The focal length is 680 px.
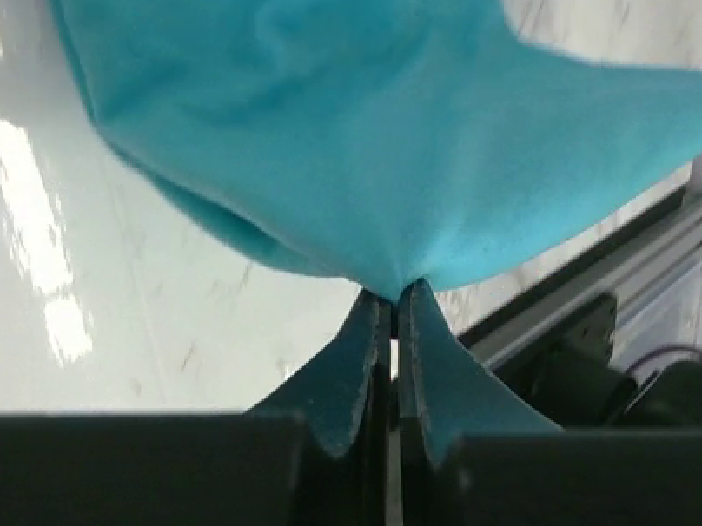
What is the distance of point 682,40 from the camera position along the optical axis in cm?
51.6

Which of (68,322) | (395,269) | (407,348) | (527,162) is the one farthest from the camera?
(68,322)

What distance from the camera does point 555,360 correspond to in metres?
0.489

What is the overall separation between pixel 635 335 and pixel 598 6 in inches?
12.54

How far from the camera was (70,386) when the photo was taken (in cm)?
26.7

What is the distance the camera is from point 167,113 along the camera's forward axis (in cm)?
23.5

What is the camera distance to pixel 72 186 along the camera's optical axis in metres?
0.242

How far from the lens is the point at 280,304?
32.3cm

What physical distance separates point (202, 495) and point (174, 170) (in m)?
0.198

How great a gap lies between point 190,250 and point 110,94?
0.075m

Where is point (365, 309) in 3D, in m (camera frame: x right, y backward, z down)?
(0.003, -0.126, 0.008)

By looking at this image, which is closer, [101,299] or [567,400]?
[101,299]

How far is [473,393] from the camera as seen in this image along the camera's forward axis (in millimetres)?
87

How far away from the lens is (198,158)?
0.720 ft

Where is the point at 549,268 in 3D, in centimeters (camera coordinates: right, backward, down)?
(14.3, -48.1, 0.4)

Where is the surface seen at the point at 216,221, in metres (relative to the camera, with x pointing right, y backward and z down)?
(-0.050, -0.260, -0.016)

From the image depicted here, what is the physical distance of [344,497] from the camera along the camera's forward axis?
0.163ft

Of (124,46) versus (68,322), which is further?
(68,322)

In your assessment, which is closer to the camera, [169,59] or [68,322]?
[169,59]

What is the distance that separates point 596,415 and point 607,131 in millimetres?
294

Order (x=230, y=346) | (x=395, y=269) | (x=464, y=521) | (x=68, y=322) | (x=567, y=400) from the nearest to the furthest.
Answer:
(x=464, y=521)
(x=395, y=269)
(x=68, y=322)
(x=230, y=346)
(x=567, y=400)

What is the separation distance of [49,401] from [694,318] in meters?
0.663

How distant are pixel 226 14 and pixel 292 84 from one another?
3.4cm
